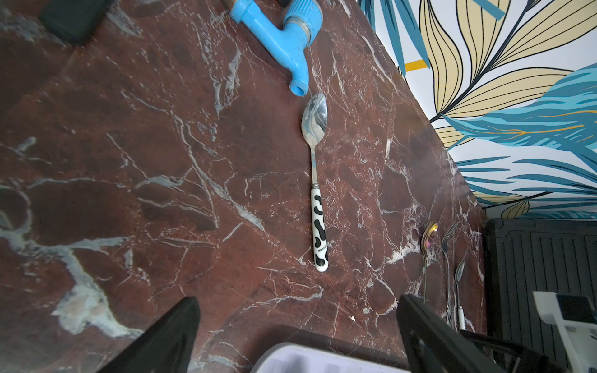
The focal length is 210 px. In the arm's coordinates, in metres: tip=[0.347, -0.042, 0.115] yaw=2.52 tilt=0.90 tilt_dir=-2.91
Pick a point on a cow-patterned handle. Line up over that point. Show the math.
Cow-patterned handle: at (320, 244)
Spot straight below the gripper: (220, 268)
Gap right in the image ≈ 0.098 m
Gap up in the image ≈ 0.013 m
Image right, in the arm's axes = (cos(yaw), sin(yaw)) = (cos(2.52), sin(2.52)) = (-0.813, 0.582)
Image up, in the arm's axes = (-sin(yaw), cos(yaw)) = (-0.582, -0.813)
Move = gap right × image right + gap up × image up = 0.098 × (-0.813, 0.582) + 0.013 × (-0.582, -0.813) = (-0.087, 0.046) m
Target = tip + move = (0.347, -0.042) + (-0.087, 0.046) = (0.260, 0.004) m
Length of the move = √((-0.087)² + 0.046²) = 0.098 m
Lined up before the move (within 0.02 m)? 0.098 ≥ 0.02, so no
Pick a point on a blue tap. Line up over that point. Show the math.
Blue tap: at (284, 43)
Spot straight below the gripper: (220, 268)
Gap right in the image ≈ 0.042 m
Gap up in the image ≈ 0.199 m
Image right, in the arm's axes = (cos(yaw), sin(yaw)) = (cos(2.52), sin(2.52)) = (-0.813, 0.582)
Image up, in the arm's axes = (-sin(yaw), cos(yaw)) = (-0.582, -0.813)
Move = gap right × image right + gap up × image up = 0.042 × (-0.813, 0.582) + 0.199 × (-0.582, -0.813) = (-0.150, -0.137) m
Target = tip + move = (0.347, -0.042) + (-0.150, -0.137) = (0.197, -0.179) m
Length of the move = √((-0.150)² + (-0.137)²) = 0.203 m
Lined up before the move (within 0.02 m)? 0.203 ≥ 0.02, so no
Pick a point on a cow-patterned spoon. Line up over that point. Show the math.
Cow-patterned spoon: at (313, 127)
Spot straight below the gripper: (220, 268)
Gap right in the image ≈ 0.088 m
Gap up in the image ≈ 0.131 m
Image right, in the arm's axes = (cos(yaw), sin(yaw)) = (cos(2.52), sin(2.52)) = (-0.813, 0.582)
Image up, in the arm's axes = (-sin(yaw), cos(yaw)) = (-0.582, -0.813)
Move = gap right × image right + gap up × image up = 0.088 × (-0.813, 0.582) + 0.131 × (-0.582, -0.813) = (-0.148, -0.055) m
Target = tip + move = (0.347, -0.042) + (-0.148, -0.055) = (0.199, -0.097) m
Length of the move = √((-0.148)² + (-0.055)²) = 0.158 m
Lined up before the move (within 0.02 m)? 0.158 ≥ 0.02, so no
